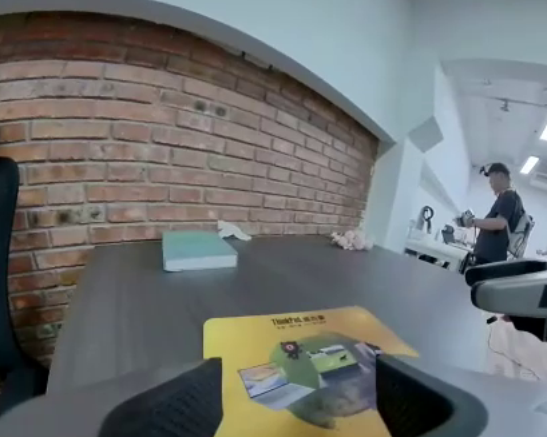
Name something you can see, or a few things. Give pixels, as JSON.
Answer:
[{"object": "person", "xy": [498, 223]}]

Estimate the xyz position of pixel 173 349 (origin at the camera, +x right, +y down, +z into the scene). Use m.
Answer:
(-0.126, 0.149, 0.202)

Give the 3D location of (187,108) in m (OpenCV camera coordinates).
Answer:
(-0.270, -0.347, 0.610)

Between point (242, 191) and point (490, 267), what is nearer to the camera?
point (490, 267)

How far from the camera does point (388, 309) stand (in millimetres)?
333

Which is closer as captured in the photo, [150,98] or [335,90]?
[150,98]

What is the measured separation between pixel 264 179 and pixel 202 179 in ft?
0.790

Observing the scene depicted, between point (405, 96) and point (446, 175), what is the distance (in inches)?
72.32

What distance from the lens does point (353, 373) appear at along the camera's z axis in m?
0.176

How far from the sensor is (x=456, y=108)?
7.549ft

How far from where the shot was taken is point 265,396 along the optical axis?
0.149 metres

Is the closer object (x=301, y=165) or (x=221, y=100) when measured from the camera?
(x=221, y=100)

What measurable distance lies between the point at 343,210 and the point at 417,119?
0.765m

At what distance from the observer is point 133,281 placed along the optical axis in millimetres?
351

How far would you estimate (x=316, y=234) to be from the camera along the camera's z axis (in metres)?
1.043

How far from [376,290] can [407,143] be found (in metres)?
1.162

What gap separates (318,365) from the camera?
0.191 meters

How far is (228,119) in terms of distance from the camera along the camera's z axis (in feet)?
2.274
